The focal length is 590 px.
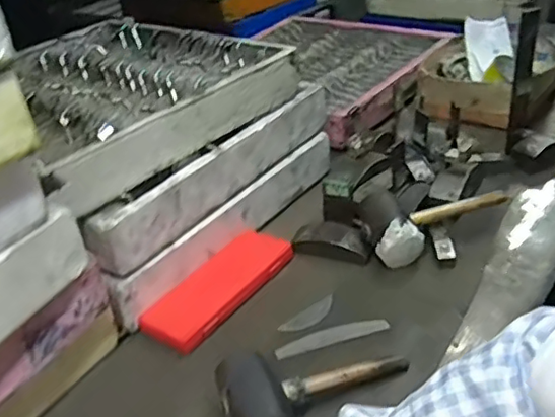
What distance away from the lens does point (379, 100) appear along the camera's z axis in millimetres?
1338

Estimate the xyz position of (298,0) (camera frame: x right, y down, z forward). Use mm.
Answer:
(89, -870, 2468)

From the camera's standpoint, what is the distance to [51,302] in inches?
26.74

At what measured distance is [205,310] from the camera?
0.839m

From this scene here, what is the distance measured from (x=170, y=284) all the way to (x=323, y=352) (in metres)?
0.251

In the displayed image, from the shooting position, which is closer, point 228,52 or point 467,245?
point 467,245

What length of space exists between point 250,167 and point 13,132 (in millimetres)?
466

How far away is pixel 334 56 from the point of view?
5.480ft

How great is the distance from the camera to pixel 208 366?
78.6cm

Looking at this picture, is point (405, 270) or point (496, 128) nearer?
point (405, 270)

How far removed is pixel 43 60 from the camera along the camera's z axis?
1.203 m

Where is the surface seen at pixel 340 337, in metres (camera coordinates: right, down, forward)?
(0.086, 0.177, 0.808)

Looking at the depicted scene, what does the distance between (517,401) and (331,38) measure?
1.473 m

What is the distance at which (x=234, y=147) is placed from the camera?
3.083 feet

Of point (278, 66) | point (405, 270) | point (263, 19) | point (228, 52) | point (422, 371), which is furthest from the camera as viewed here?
point (263, 19)

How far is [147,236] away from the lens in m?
0.836

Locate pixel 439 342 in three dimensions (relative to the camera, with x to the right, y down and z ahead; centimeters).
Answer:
(22.0, 18.1, 79.8)

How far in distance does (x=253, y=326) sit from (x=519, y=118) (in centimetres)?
71.7

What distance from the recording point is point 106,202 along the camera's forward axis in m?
0.800

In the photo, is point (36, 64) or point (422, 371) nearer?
point (422, 371)

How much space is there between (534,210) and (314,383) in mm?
576

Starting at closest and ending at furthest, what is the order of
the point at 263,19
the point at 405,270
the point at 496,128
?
the point at 405,270, the point at 496,128, the point at 263,19

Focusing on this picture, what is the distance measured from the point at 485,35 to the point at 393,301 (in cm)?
93.3
